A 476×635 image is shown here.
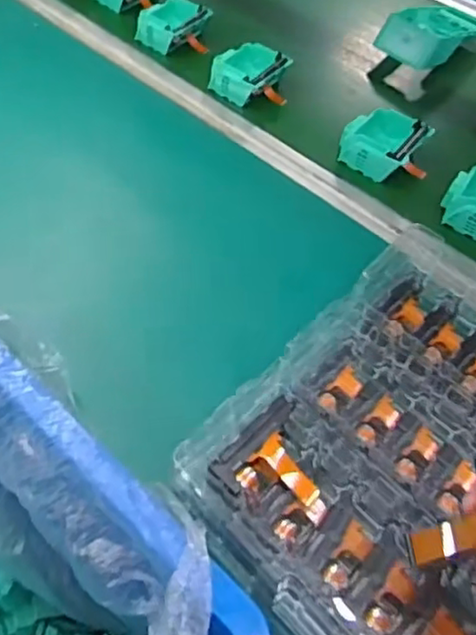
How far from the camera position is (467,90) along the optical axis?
770 millimetres

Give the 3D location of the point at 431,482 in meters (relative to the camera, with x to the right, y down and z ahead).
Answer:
(0.127, 0.102, 0.455)

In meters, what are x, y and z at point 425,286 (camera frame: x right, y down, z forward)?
(0.155, -0.028, 0.539)

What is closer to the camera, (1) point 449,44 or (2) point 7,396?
(2) point 7,396

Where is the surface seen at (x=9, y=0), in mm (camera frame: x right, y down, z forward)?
(-311, -430, 829)

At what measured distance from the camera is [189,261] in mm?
793

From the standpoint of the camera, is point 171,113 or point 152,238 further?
point 152,238

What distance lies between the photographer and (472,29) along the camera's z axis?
0.826m

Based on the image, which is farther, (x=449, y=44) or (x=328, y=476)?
(x=449, y=44)

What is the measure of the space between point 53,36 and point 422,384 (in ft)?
2.123

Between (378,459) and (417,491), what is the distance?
2.9 centimetres

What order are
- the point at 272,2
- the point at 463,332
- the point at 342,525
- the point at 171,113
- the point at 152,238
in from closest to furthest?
the point at 342,525, the point at 463,332, the point at 171,113, the point at 152,238, the point at 272,2

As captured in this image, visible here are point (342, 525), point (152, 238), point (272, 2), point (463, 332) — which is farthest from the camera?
point (272, 2)

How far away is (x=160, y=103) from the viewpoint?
0.752m

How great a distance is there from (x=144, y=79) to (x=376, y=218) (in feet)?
1.104

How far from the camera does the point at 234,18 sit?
45.08 inches

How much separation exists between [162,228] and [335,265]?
0.823 feet

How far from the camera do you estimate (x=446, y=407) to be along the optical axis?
1.564 feet

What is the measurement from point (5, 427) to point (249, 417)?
6.49 inches

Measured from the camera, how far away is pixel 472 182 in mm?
656

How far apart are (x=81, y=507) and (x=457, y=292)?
31.5cm

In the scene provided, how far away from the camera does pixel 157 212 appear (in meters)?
0.808

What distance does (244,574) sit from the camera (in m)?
0.440
